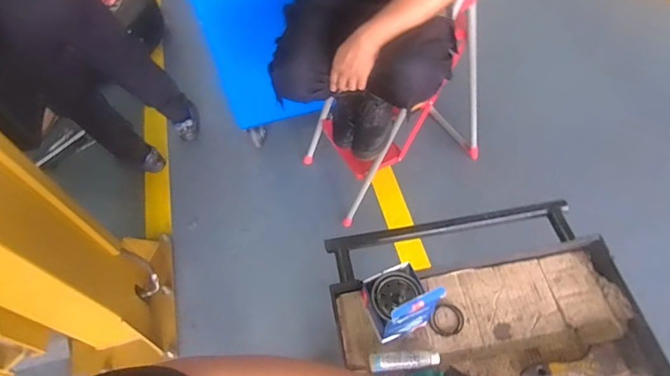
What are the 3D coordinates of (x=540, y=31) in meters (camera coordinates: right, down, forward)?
(0.738, -0.562, 1.527)

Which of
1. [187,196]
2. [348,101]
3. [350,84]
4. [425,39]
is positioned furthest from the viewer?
[187,196]

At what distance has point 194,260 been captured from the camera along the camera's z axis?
5.523 feet

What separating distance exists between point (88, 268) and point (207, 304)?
43.8cm

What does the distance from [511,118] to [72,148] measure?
199.6 cm

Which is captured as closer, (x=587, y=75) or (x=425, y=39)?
(x=425, y=39)

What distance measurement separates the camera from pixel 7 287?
46.06 inches

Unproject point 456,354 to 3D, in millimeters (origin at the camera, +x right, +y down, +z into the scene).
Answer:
(187, 256, 653)

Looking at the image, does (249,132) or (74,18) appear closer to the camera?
(74,18)

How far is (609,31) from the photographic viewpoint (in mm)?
1363

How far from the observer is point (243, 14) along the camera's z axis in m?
1.499

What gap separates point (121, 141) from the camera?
68.90 inches

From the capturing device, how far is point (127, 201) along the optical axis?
1.695 metres

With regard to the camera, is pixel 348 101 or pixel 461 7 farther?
pixel 348 101

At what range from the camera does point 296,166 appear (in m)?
1.856

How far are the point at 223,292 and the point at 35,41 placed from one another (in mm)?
1032

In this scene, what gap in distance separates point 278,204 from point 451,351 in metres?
1.165

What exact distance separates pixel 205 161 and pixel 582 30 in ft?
5.005

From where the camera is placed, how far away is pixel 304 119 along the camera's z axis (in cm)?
185.2

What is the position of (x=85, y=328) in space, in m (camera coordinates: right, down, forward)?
(-0.764, 0.429, 1.302)

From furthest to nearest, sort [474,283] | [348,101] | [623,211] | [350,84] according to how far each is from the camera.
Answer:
1. [623,211]
2. [348,101]
3. [350,84]
4. [474,283]

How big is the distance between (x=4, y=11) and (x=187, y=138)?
844 mm

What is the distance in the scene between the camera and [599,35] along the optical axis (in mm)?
1386
